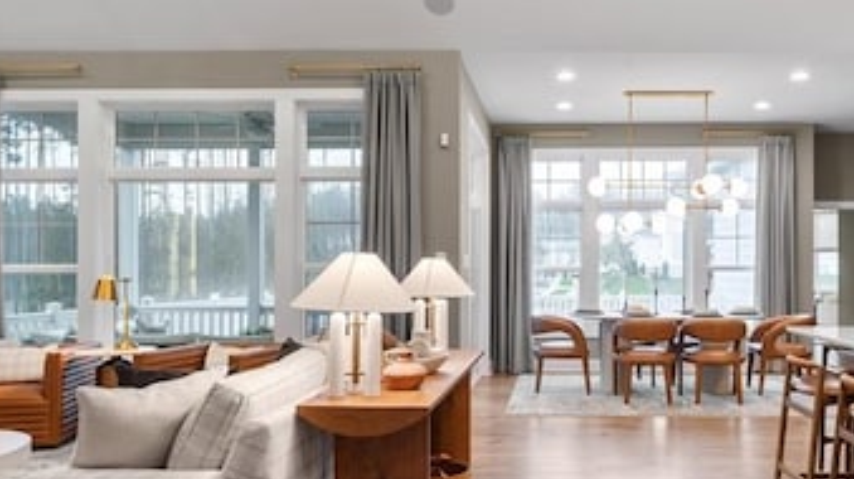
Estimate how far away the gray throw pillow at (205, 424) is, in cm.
247.5
